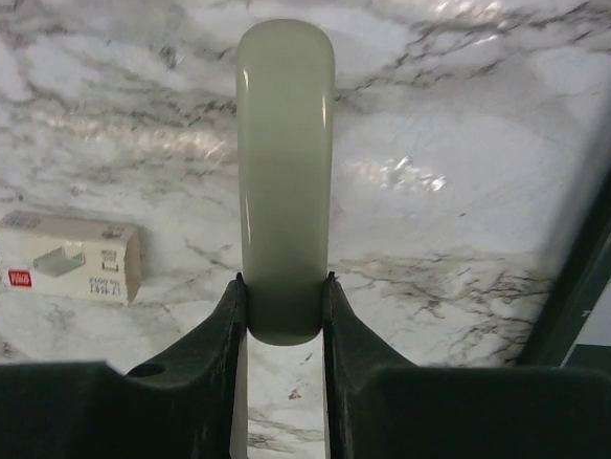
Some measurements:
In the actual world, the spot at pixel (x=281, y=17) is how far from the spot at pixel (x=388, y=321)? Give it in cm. 14.6 cm
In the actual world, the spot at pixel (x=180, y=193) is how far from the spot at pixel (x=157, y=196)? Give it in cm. 1.0 cm
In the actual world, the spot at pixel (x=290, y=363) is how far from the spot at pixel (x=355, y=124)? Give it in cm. 10.8 cm
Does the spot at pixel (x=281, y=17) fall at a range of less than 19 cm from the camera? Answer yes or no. yes
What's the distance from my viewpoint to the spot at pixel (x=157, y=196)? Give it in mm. 173 mm
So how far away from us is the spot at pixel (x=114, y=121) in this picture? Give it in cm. 15.8 cm
